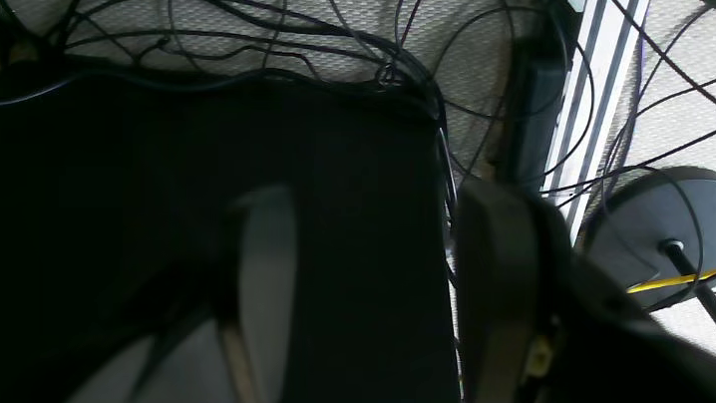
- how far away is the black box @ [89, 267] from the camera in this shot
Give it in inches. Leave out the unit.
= 15
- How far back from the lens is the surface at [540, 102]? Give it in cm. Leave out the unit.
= 57
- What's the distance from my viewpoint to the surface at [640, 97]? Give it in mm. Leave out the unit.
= 583
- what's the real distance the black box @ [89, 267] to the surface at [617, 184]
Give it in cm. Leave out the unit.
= 56
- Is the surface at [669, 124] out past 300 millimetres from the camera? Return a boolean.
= true
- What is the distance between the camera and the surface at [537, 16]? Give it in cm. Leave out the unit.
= 54
